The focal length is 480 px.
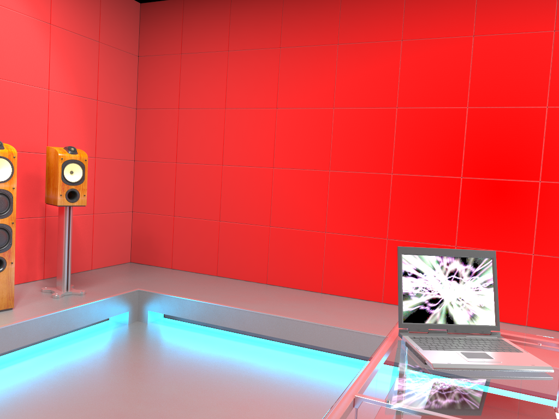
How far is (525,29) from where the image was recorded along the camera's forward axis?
3276 mm

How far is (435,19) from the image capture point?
138 inches

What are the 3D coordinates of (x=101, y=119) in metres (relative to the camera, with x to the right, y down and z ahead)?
(-1.58, -0.80, 4.29)

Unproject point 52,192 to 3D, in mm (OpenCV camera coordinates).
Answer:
(-1587, -116, 3378)

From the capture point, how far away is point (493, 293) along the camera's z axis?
1.59m

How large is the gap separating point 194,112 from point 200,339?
207cm

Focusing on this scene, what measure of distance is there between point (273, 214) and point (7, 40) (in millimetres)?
2353

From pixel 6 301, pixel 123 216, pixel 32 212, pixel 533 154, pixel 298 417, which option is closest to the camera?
pixel 298 417

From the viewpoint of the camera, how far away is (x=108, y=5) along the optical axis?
426 cm

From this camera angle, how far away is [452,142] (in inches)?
138

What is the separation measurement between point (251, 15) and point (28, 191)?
7.55 feet

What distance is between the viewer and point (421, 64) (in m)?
3.57

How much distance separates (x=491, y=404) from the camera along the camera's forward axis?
1105 millimetres

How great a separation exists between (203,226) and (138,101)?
1391 millimetres

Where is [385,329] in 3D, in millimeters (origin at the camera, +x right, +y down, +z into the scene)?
(673, 764, 3086)

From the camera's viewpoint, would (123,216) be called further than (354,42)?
Yes

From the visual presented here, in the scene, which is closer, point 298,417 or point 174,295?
point 298,417

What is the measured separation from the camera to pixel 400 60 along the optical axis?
11.9ft

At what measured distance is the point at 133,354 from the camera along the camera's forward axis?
3078 millimetres

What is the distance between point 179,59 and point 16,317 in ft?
8.66

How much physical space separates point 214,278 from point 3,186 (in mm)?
1899

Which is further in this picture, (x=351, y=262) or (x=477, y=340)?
(x=351, y=262)

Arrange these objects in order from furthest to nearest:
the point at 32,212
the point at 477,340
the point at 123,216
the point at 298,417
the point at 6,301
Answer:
1. the point at 123,216
2. the point at 32,212
3. the point at 6,301
4. the point at 298,417
5. the point at 477,340
